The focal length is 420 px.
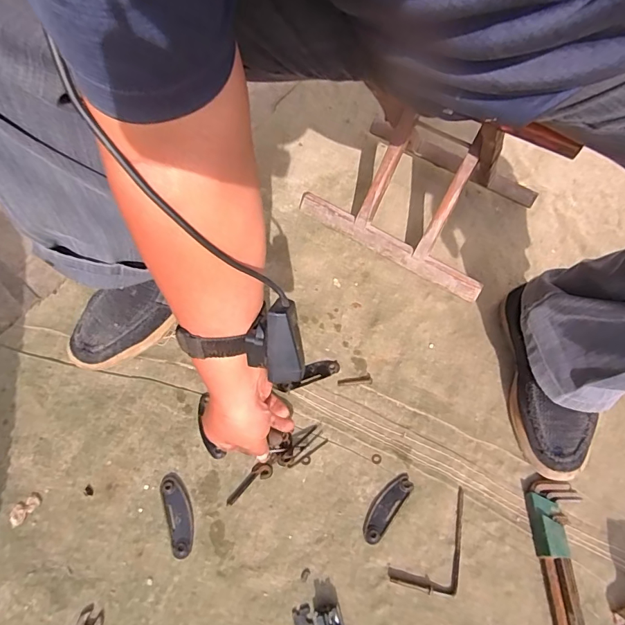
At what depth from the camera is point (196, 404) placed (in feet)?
1.777

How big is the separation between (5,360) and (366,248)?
52.8 centimetres

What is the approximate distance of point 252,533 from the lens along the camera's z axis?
0.450 m

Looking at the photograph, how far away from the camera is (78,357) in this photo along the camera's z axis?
55.2 cm

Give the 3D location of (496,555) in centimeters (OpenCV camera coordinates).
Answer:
(20.2, 26.6, 43.4)

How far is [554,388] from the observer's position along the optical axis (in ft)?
1.507

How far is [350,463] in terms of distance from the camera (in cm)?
49.9

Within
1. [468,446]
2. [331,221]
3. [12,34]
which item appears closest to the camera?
[12,34]

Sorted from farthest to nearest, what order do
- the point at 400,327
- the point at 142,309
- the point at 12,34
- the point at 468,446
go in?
the point at 400,327, the point at 142,309, the point at 468,446, the point at 12,34

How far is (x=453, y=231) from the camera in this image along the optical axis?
723 millimetres

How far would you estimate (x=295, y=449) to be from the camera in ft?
1.631

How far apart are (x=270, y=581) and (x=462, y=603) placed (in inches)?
7.91

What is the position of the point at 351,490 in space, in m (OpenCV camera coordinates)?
(0.046, 0.209, 0.479)

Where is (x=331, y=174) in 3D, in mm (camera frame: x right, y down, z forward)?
(38, -247, 789)

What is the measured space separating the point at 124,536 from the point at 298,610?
0.657 ft

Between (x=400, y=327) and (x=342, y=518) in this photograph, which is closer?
(x=342, y=518)

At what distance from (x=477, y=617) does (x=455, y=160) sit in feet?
2.250

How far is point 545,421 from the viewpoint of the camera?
1.577 ft

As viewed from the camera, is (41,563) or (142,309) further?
(142,309)

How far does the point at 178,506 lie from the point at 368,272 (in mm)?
423

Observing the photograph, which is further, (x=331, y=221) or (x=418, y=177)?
(x=418, y=177)

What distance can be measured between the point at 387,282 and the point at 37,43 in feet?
1.635

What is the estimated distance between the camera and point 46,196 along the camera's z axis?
1.213 feet
